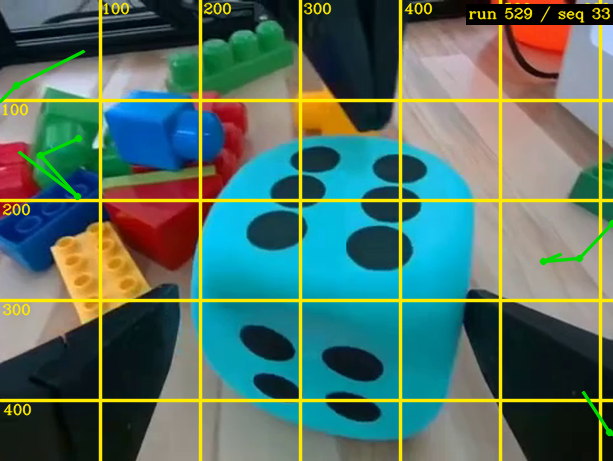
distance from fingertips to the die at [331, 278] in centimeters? Something like 1.0cm.
